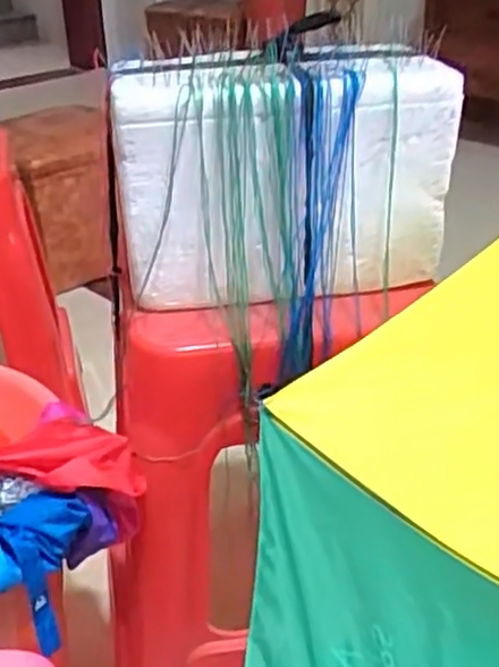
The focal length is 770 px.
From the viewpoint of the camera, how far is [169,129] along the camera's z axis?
0.589 metres

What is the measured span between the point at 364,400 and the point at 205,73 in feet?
0.961

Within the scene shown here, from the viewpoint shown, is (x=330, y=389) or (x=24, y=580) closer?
(x=330, y=389)

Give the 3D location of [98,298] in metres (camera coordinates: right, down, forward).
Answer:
(-0.330, -0.075, 1.669)

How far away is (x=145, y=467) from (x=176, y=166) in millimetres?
251

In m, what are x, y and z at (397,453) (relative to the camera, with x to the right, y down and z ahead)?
(0.090, 0.073, 0.470)

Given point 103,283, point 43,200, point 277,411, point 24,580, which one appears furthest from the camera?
point 103,283

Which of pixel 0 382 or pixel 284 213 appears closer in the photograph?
pixel 284 213

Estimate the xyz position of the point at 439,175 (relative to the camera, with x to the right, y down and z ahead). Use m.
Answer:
(0.151, -0.125, 0.629)

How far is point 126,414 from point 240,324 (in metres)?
0.132

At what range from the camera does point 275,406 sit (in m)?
0.459

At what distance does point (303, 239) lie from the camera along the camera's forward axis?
61.4cm

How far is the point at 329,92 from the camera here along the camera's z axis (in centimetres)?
59.1

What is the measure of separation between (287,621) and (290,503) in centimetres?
6.3

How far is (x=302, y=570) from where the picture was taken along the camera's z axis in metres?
0.395

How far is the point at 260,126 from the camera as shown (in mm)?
600

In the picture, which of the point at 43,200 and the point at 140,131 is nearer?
the point at 140,131

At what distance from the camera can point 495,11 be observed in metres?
1.781

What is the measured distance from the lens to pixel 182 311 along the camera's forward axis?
668mm

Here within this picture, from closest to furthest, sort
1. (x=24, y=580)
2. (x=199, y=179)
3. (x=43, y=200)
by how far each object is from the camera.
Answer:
(x=24, y=580), (x=199, y=179), (x=43, y=200)

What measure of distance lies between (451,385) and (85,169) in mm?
1213

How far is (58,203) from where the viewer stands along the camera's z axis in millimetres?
1533

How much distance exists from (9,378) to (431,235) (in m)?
0.436
